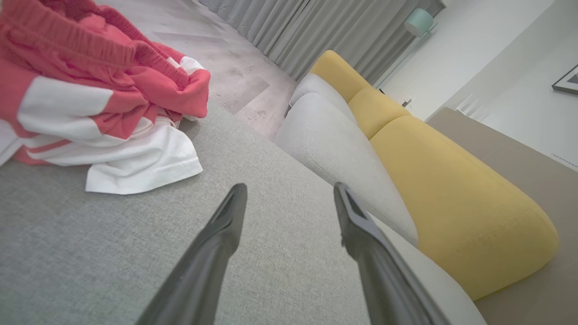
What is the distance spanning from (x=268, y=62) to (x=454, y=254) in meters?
3.103

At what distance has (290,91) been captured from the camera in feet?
8.892

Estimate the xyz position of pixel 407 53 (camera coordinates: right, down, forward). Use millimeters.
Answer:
(1647, -1666, 3016)

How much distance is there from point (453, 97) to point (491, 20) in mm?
915

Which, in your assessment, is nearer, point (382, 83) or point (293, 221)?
point (293, 221)

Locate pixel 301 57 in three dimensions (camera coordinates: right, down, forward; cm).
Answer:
(19.3, -176.8, 334.5)

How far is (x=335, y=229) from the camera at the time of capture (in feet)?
1.075

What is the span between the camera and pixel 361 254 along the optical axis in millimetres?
76

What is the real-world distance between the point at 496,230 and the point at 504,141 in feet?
2.508

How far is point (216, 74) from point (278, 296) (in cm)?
162.8

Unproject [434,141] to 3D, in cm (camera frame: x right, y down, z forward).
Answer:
(75.0, -16.7, 112.8)

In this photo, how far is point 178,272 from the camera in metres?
0.062

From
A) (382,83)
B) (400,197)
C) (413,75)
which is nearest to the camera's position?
(400,197)

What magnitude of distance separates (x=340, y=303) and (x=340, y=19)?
3.734m

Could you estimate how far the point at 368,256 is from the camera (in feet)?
0.231

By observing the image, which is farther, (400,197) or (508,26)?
(508,26)

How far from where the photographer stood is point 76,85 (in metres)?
0.124

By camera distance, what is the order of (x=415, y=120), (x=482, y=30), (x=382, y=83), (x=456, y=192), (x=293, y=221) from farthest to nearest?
(x=382, y=83) > (x=482, y=30) > (x=415, y=120) > (x=456, y=192) > (x=293, y=221)

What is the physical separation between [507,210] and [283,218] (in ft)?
2.591

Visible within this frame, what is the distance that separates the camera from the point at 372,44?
10.489ft

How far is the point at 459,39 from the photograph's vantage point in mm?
2088

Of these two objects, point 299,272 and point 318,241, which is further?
point 318,241

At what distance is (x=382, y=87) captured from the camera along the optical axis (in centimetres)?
305.8
